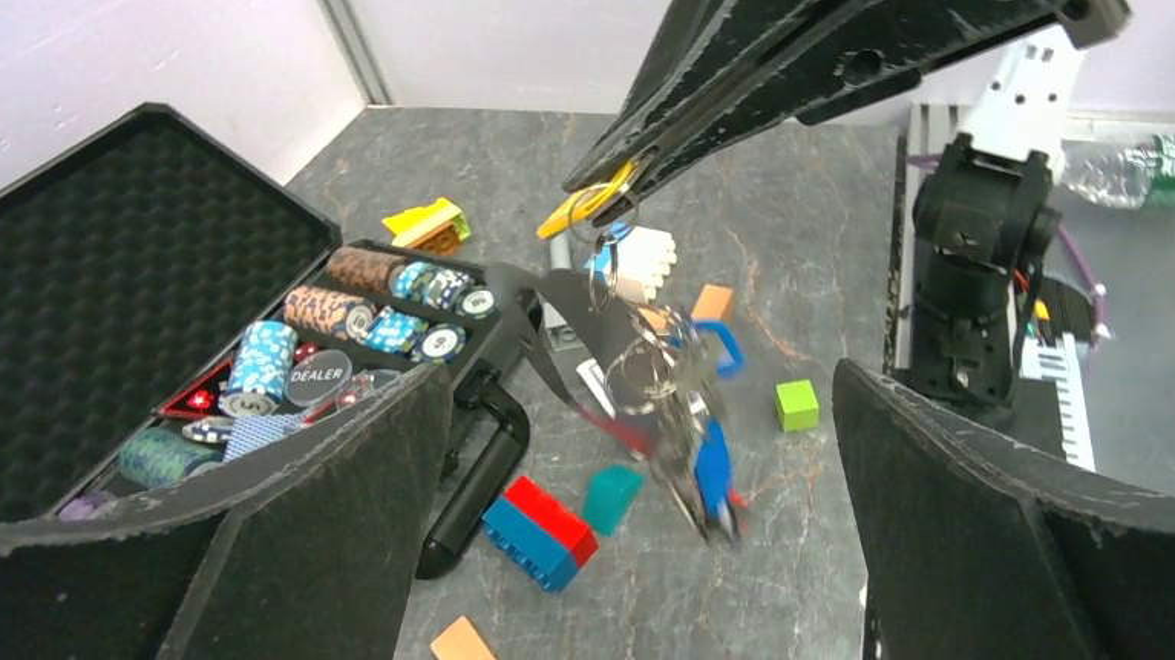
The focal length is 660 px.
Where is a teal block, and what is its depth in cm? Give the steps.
Position in the image: (608, 496)
Edges: (586, 485), (629, 509)
Size in pixels = sqrt((629 - 586)^2 + (509 - 485)^2) = 49 px
Actual size ≈ 3.3 cm
Depth = focal length * actual size / size in pixels = 660 * 3.3 / 49 = 44.4 cm
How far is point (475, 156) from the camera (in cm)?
78.9
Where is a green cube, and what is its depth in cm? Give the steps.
Position in the image: (797, 403)
Edges: (793, 380), (802, 429)
Size in pixels = sqrt((802 - 793)^2 + (429 - 380)^2) = 50 px
Actual size ≈ 3.6 cm
Depth = focal length * actual size / size in pixels = 660 * 3.6 / 50 = 47.5 cm
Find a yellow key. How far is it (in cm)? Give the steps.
Position in the image: (582, 209)
Edges: (538, 230), (632, 176)
Size in pixels = sqrt((632 - 538)^2 + (230 - 176)^2) = 108 px
Actual size ≈ 3.0 cm
Depth = focal length * actual size / size in pixels = 660 * 3.0 / 108 = 18.3 cm
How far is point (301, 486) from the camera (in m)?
0.084
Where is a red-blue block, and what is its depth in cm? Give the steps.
Position in the image: (536, 530)
Edges: (499, 496), (580, 569)
Size in pixels = sqrt((580 - 499)^2 + (569 - 496)^2) = 109 px
Actual size ≈ 7.0 cm
Depth = focal length * actual size / size in pixels = 660 * 7.0 / 109 = 42.4 cm
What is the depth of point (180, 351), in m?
0.529
